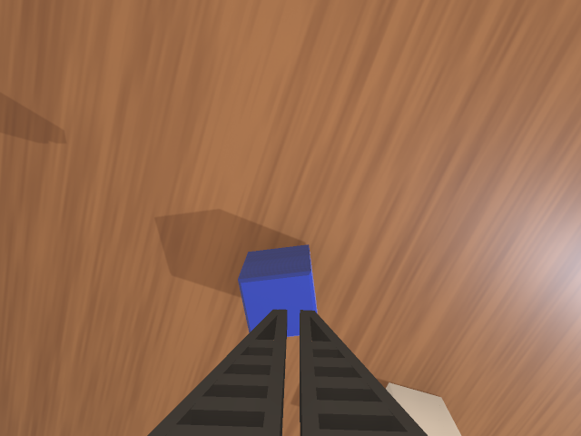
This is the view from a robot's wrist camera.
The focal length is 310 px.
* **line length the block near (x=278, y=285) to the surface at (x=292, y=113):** 3.4 inches
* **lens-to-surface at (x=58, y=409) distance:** 8.8 inches
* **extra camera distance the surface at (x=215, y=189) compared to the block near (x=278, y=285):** 0.9 inches
